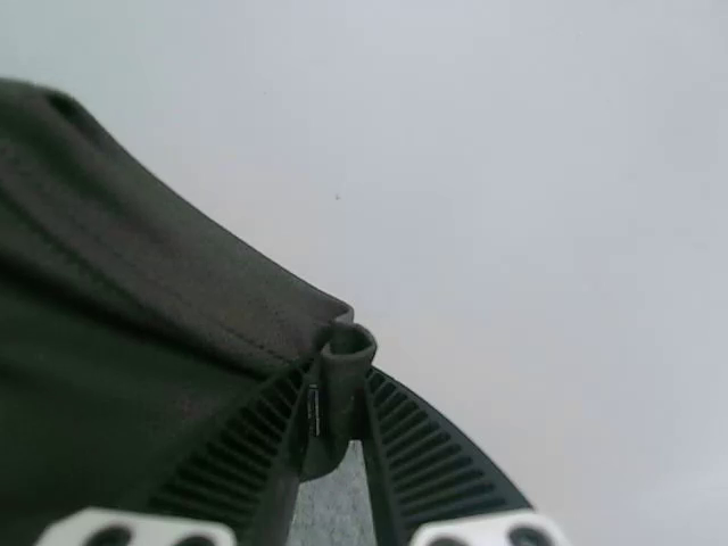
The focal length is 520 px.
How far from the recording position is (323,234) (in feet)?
1.124

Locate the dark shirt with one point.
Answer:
[114,340]

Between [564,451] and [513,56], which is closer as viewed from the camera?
[513,56]

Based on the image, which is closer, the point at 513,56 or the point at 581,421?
the point at 513,56

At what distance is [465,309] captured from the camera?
0.365 meters

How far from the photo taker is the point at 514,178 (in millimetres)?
317

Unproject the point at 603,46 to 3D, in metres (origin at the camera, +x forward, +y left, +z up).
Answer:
(0.280, -0.132, 0.121)

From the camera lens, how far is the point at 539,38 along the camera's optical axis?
0.281 m

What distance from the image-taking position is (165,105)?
303 millimetres

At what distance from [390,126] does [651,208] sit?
0.552 feet

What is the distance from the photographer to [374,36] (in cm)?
28.7

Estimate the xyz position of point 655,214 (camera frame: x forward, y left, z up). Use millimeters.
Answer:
(321, -183, 34)

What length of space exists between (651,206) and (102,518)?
1.100ft

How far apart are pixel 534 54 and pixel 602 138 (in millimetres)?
65

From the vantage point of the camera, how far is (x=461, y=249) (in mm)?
339

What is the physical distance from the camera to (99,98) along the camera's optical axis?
30.5 cm

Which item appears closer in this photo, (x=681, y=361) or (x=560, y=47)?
(x=560, y=47)

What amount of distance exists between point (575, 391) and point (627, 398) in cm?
3.9
